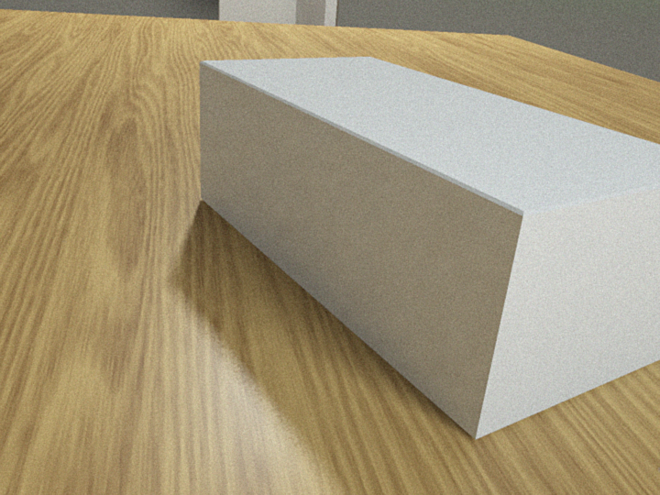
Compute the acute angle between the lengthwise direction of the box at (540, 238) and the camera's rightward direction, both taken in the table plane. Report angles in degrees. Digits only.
58
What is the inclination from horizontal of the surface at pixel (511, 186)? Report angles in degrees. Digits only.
0
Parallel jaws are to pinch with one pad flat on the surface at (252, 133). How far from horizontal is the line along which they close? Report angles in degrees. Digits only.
0
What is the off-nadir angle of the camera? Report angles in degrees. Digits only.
65
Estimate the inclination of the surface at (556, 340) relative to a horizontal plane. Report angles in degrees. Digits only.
90
